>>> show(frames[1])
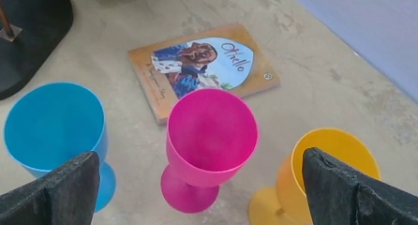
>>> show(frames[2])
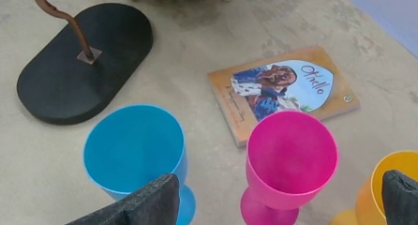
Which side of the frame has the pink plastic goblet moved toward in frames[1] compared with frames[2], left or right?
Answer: left
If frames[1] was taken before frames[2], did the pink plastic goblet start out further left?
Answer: yes
